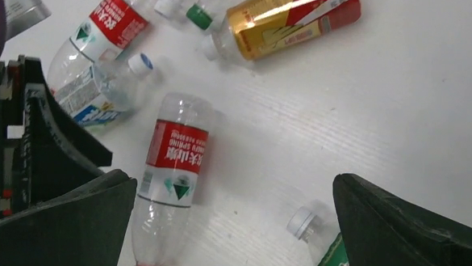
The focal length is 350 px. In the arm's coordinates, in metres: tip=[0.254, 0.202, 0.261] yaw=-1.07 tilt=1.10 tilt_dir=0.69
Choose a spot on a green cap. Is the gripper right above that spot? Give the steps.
Green cap: at (197, 15)
Going straight down, the gripper lands at: (314, 193)
Gap right in the image: about -0.130 m
Gap up in the image: about 0.217 m
Image right, in the arm's axes = (cos(yaw), sin(yaw)) = (cos(-1.07), sin(-1.07)) = (0.480, -0.877)
Image up, in the arm's axes = (-sin(yaw), cos(yaw)) = (0.877, 0.480)
Move = gap right * image right + gap up * image up = -0.130 * (0.480, -0.877) + 0.217 * (0.877, 0.480) = (0.128, 0.218) m
Goal = tip + move = (0.254, 0.202) + (0.128, 0.218) = (0.382, 0.420) m
Distance to move = sqrt(0.128^2 + 0.218^2) = 0.253 m
Lined up (within 0.02 m)? 0.253 >= 0.02, so no
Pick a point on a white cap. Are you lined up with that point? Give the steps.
White cap: at (304, 216)
Going straight down, the gripper lands at: (314, 193)
Gap right in the image: about -0.004 m
Gap up in the image: about -0.023 m
Image right, in the arm's axes = (cos(yaw), sin(yaw)) = (cos(-1.07), sin(-1.07)) = (0.480, -0.877)
Image up, in the arm's axes = (-sin(yaw), cos(yaw)) = (0.877, 0.480)
Move = gap right * image right + gap up * image up = -0.004 * (0.480, -0.877) + (-0.023) * (0.877, 0.480) = (-0.022, -0.008) m
Goal = tip + move = (0.254, 0.202) + (-0.022, -0.008) = (0.232, 0.194) m
Distance to move = sqrt((-0.022)^2 + (-0.008)^2) = 0.023 m
Lined up (within 0.02 m)? 0.023 >= 0.02, so no
